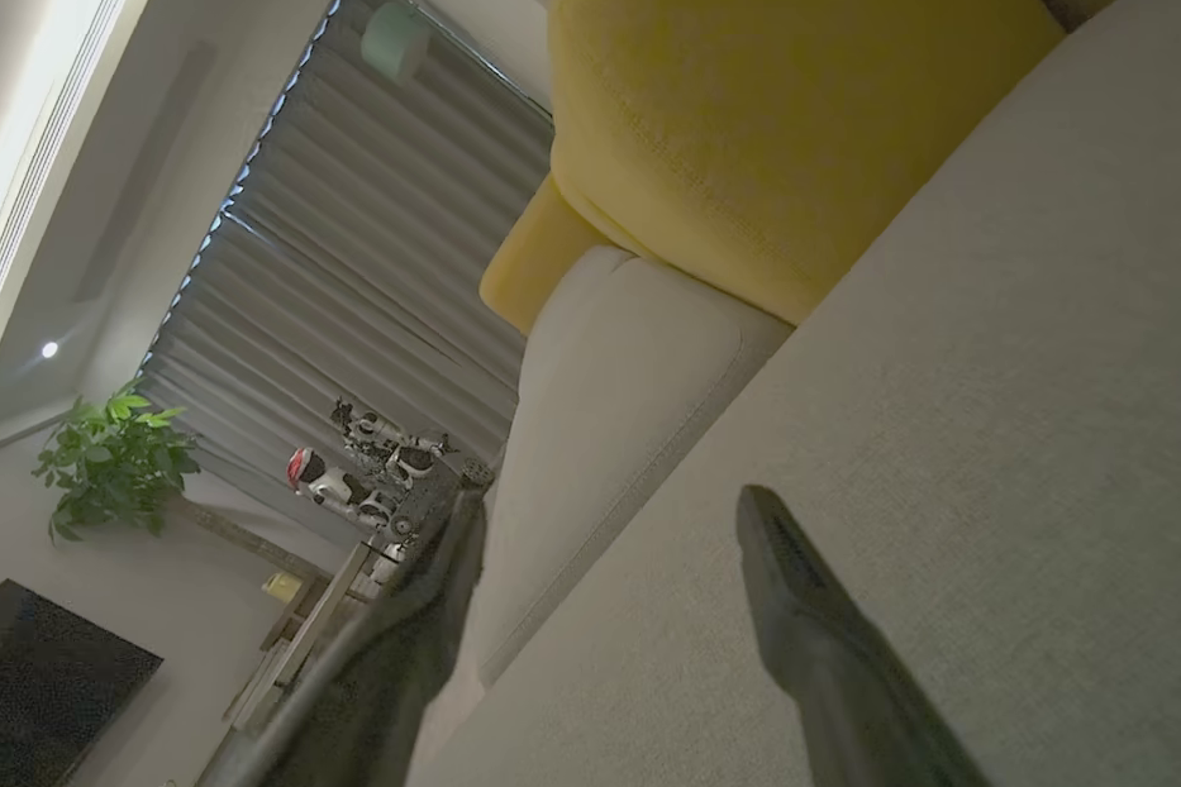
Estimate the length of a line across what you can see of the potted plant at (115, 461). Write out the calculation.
Real size ≈ 64.0 cm
Endpoints: (110, 397), (120, 520)
Size in the image = √((120 − 110)² + (520 − 397)²) = 123 px
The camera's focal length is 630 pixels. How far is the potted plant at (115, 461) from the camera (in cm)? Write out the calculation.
Distance = focal length × real size / size in the image = 630 × 64.0 / 123 = 327.8 cm
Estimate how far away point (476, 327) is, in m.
3.780
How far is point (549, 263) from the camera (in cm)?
283.1
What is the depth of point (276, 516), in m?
4.061
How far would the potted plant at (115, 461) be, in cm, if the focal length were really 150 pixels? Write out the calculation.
Distance = focal length × real size / size in the image = 150 × 64.0 / 123 = 78.0 cm
